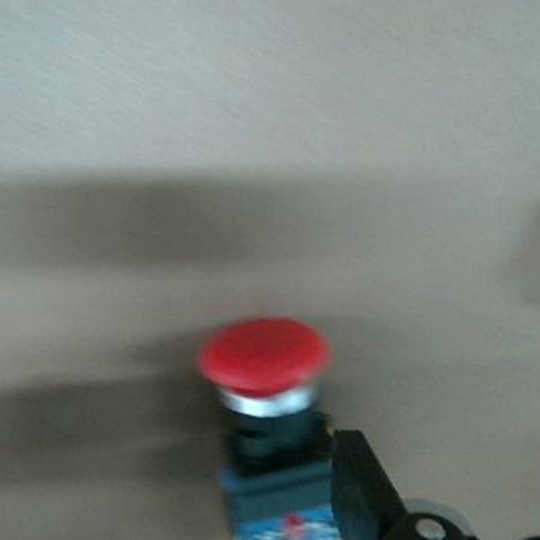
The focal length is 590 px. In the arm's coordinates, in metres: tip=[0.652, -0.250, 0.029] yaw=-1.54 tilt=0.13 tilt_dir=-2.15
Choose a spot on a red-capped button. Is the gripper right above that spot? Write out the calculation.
Red-capped button: at (266, 358)
Where the gripper would land: (155, 384)
Offset right in the picture ≈ 0.035 m
Offset up in the picture ≈ 0.014 m
Picture right, in the arm's axes = (cos(yaw), sin(yaw)) = (cos(-1.54), sin(-1.54)) = (0.031, -1.000)
Picture up, in the arm's axes = (-sin(yaw), cos(yaw)) = (1.000, 0.031)
Move = offset right · picture right + offset up · picture up = 0.035 · (0.031, -1.000) + 0.014 · (1.000, 0.031) = (0.015, -0.035) m
New position = tip + move = (0.652, -0.250) + (0.015, -0.035) = (0.667, -0.285) m
Length of the move = √(0.015² + (-0.035)²) = 0.038 m
Lined up (within 0.02 m)? 0.038 ≥ 0.02, so no
